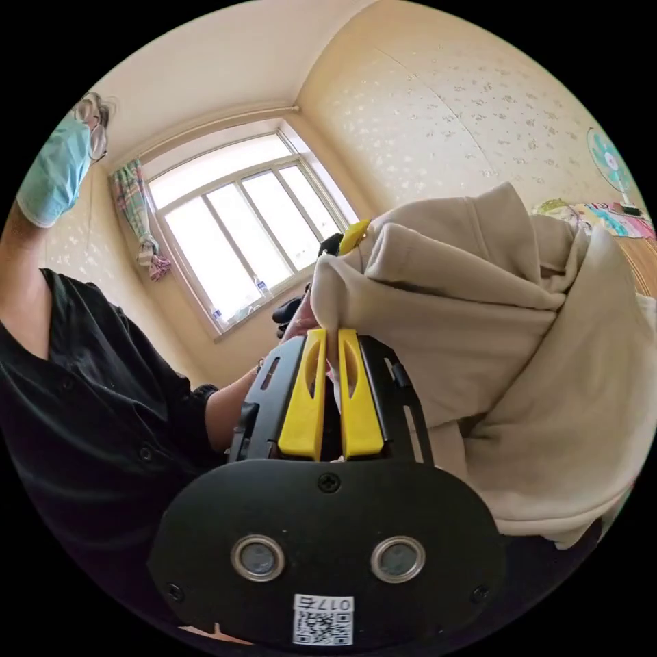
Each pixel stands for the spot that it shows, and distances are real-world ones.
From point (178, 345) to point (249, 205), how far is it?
5.426 ft

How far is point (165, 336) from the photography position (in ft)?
4.345

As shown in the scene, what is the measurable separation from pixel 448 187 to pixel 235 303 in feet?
7.846

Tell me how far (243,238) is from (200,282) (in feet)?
2.112

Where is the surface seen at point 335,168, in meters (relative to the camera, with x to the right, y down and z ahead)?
(0.071, -2.091, 1.857)

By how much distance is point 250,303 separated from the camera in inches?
73.96

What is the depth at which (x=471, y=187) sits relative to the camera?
3.584 feet

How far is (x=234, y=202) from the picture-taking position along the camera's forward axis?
170.0 cm

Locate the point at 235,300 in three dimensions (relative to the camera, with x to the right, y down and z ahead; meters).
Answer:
(-0.967, -0.362, 1.816)

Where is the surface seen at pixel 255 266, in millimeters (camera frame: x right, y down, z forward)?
(-784, -738, 1879)

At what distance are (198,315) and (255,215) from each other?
4.038ft

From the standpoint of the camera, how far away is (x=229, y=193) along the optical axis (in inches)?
65.28

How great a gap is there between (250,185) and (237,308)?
1506mm

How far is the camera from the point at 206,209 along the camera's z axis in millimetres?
1579

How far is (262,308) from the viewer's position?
6.101 feet

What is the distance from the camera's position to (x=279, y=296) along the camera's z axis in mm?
1913

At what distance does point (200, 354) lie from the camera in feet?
5.340

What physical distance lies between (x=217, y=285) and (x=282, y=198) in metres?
1.280
